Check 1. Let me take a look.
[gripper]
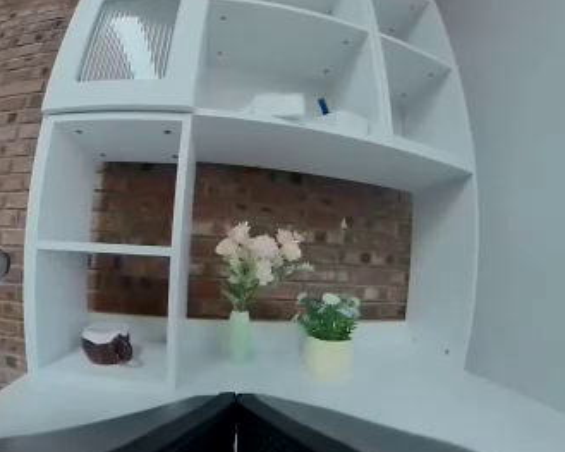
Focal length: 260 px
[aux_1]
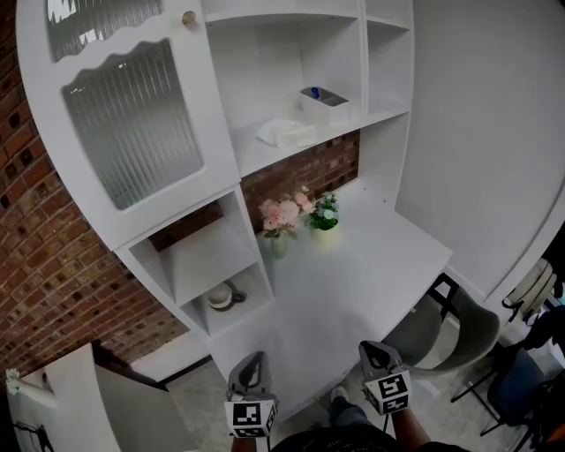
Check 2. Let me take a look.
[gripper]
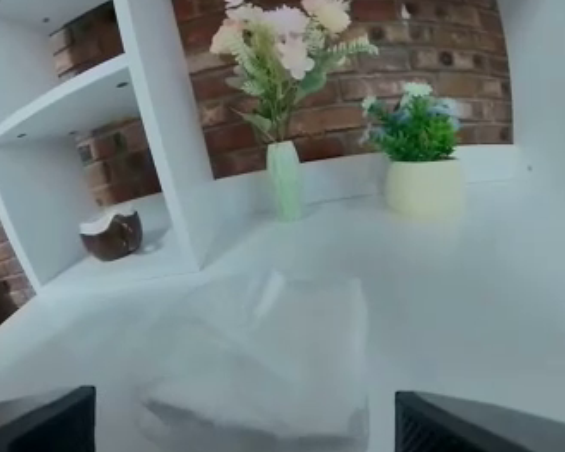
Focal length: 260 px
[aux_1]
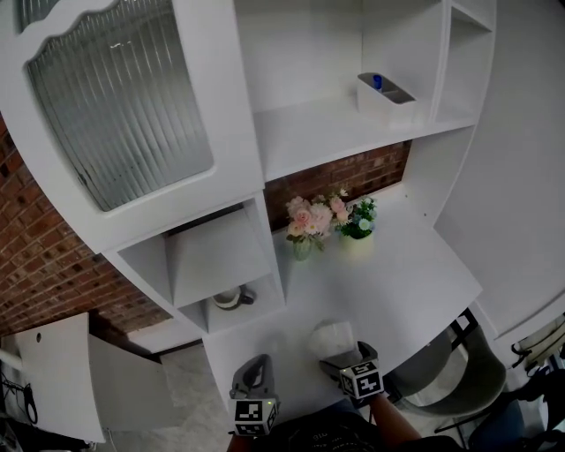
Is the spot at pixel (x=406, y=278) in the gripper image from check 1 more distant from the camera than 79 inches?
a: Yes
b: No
b

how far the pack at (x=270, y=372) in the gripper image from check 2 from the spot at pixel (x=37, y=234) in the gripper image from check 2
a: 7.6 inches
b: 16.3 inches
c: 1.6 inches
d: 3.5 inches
b

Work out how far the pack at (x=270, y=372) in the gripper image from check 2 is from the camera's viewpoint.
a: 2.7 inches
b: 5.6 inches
b

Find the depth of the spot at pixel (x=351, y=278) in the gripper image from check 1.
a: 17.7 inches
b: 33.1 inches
b

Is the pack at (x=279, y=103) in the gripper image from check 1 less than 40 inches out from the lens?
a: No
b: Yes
b

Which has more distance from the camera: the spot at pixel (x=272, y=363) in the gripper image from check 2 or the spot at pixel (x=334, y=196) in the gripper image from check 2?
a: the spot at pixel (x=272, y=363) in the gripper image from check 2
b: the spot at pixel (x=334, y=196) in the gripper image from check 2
b

